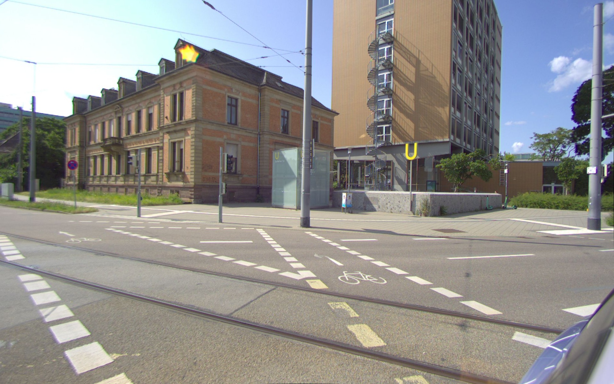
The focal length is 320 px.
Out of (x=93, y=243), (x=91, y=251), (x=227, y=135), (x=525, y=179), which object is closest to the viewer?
(x=91, y=251)

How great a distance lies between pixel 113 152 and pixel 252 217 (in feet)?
98.6

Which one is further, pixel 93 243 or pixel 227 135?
pixel 227 135

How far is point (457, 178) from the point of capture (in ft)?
125

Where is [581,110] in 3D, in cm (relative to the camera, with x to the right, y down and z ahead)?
(4215, -1125, 4794)

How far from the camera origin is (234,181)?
28592mm

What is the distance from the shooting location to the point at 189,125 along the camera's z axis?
26082 mm

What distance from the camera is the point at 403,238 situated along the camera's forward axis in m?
11.1

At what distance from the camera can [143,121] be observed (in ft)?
110

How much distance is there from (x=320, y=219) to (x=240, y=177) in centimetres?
1455

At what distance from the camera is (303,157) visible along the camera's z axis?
14.0 meters

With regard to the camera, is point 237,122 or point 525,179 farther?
point 525,179

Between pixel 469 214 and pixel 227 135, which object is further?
pixel 227 135

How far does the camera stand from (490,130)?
200 ft

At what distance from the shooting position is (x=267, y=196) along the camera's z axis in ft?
101

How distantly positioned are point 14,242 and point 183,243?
13.1 ft

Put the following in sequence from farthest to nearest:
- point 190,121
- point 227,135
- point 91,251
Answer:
point 227,135
point 190,121
point 91,251

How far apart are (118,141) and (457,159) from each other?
40352mm

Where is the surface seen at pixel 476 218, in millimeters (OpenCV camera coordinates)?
(10035, 1651, 18352)

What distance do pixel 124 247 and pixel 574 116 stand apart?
231 ft

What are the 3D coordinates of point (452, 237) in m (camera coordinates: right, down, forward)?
(5.57, 1.76, 11.87)

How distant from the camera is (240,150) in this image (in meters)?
29.1

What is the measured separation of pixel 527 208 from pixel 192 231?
91.5 ft
